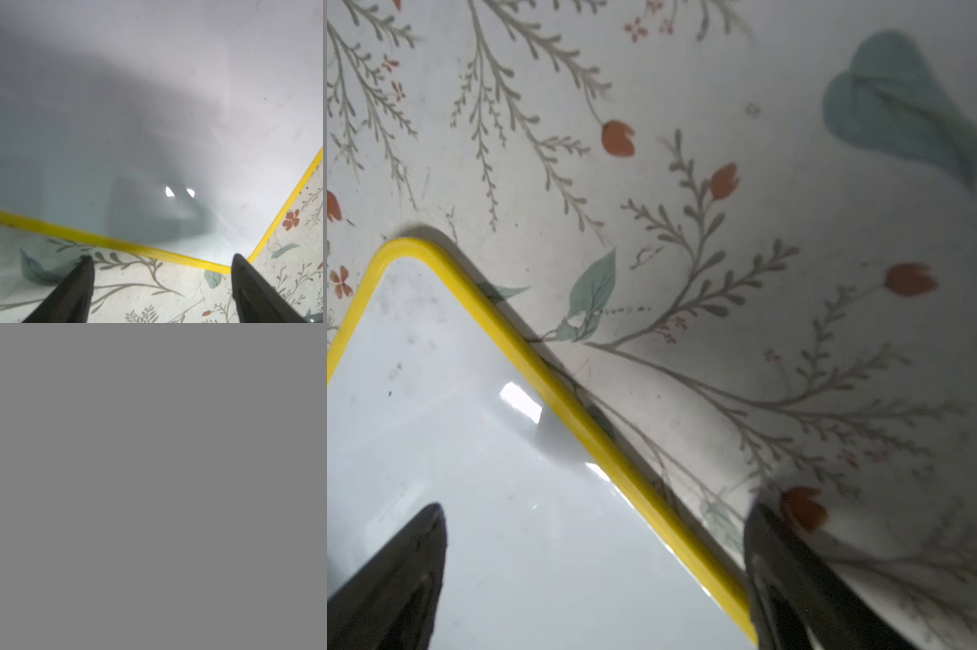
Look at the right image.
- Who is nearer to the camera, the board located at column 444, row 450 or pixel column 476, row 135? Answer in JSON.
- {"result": "pixel column 476, row 135"}
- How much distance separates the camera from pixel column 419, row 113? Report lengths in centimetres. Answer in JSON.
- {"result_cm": 9.8}
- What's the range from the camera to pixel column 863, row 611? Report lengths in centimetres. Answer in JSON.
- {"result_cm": 6.8}
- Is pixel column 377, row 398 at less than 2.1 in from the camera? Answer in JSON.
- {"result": false}
